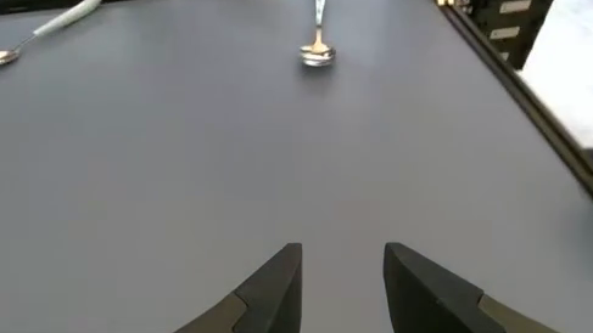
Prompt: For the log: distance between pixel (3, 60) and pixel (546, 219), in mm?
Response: approximately 513 millimetres

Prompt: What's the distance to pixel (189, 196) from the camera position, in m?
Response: approximately 0.283 metres

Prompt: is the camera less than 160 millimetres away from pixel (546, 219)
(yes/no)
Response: no

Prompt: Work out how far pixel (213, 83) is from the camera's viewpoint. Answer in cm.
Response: approximately 37.4 centimetres

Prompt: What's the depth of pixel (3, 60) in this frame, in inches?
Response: approximately 16.3 inches

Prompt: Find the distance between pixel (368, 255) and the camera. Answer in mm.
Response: approximately 243 millimetres

